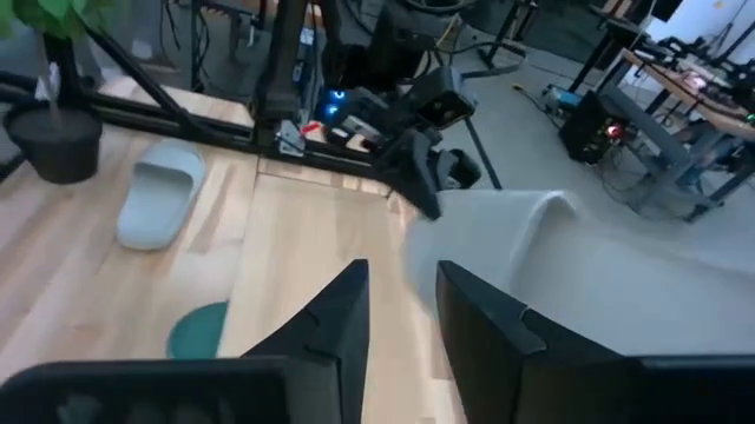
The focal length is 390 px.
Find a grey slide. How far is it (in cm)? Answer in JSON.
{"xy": [169, 169], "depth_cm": 64.4}
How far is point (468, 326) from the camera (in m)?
0.082
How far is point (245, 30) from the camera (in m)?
2.745
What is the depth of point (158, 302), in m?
0.529
